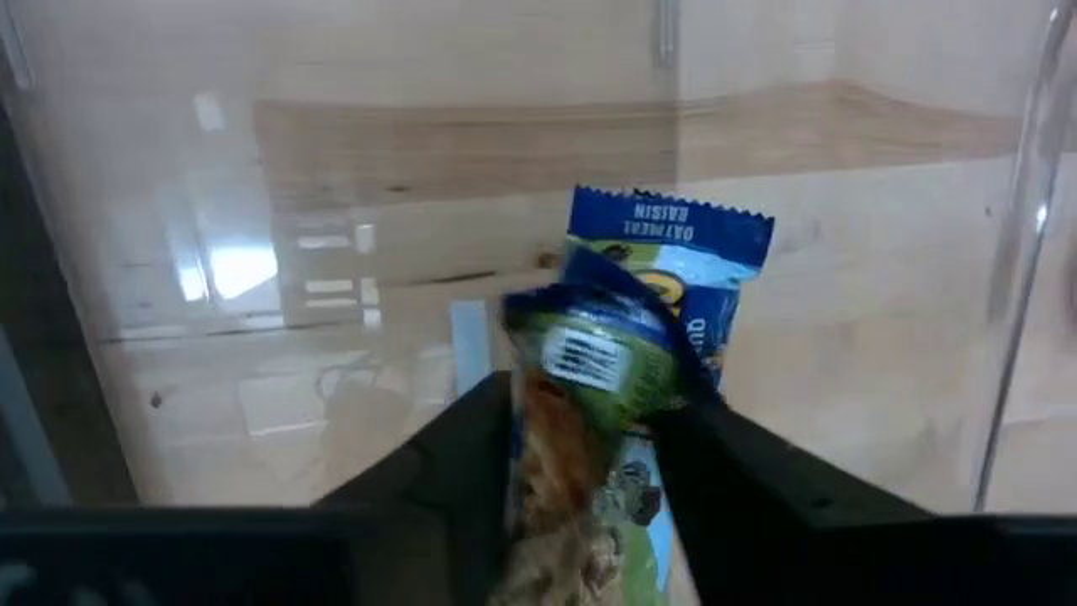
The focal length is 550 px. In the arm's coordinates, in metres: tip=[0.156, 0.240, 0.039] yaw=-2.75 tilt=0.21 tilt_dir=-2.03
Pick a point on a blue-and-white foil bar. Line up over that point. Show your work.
Blue-and-white foil bar: at (682, 260)
Spot straight below the gripper: (592, 402)
Offset right in the picture ≈ 0.009 m
Offset up in the picture ≈ 0.031 m
Picture right, in the arm's axes = (cos(yaw), sin(yaw)) = (cos(-2.75), sin(-2.75)) = (-0.924, -0.382)
Picture up, in the arm's axes = (-sin(yaw), cos(yaw)) = (0.382, -0.924)
Move = offset right · picture right + offset up · picture up = 0.009 · (-0.924, -0.382) + 0.031 · (0.382, -0.924) = (0.004, -0.032) m
New position = tip + move = (0.156, 0.240) + (0.004, -0.032) = (0.160, 0.208) m
Length of the move = √(0.004² + (-0.032)²) = 0.032 m
Lined up before moving (within 0.02 m)? 0.032 ≥ 0.02, so no
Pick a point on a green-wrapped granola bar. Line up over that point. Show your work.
Green-wrapped granola bar: at (581, 423)
Spot straight below the gripper: (592, 402)
Offset right in the picture ≈ -0.007 m
Offset up in the picture ≈ 0.006 m (as if seen from straight overhead; perspective puts the point's pixel below the landing spot)
Picture right, in the arm's axes = (cos(yaw), sin(yaw)) = (cos(-2.75), sin(-2.75)) = (-0.924, -0.382)
Picture up, in the arm's axes = (-sin(yaw), cos(yaw)) = (0.382, -0.924)
Move = offset right · picture right + offset up · picture up = -0.007 · (-0.924, -0.382) + 0.006 · (0.382, -0.924) = (0.009, -0.003) m
New position = tip + move = (0.156, 0.240) + (0.009, -0.003) = (0.165, 0.237) m
Length of the move = √(0.009² + (-0.003)²) = 0.009 m
Lined up before moving (within 0.02 m)? 0.009 < 0.02, so yes
